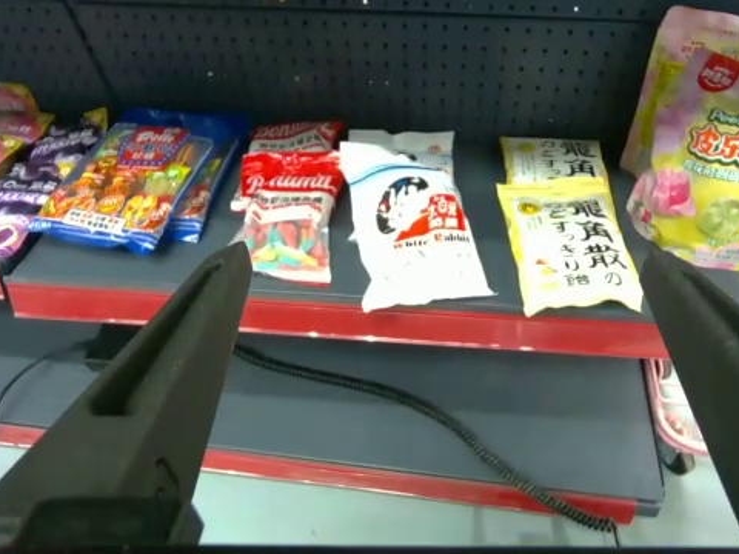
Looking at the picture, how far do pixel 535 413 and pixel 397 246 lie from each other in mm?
478

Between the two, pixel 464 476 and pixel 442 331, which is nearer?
pixel 442 331

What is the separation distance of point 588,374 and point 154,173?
750 millimetres

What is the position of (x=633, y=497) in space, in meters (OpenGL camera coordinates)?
(0.412, -0.345, -0.752)

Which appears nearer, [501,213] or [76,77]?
[501,213]

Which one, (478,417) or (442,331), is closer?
(442,331)

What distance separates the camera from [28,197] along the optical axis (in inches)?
26.01

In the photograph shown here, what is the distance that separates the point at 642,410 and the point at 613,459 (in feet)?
0.353

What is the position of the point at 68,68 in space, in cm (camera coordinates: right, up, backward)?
(-40.8, 28.5, -73.8)

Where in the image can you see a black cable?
[387, 394]

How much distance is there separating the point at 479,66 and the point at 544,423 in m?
0.569

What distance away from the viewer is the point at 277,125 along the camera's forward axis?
718 mm

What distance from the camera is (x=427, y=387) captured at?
34.70 inches

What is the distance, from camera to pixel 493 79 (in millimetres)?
628

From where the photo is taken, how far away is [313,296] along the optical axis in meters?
0.540

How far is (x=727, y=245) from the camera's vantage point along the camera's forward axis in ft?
1.670

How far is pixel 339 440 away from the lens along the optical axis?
2.761ft

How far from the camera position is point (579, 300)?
49.1 cm
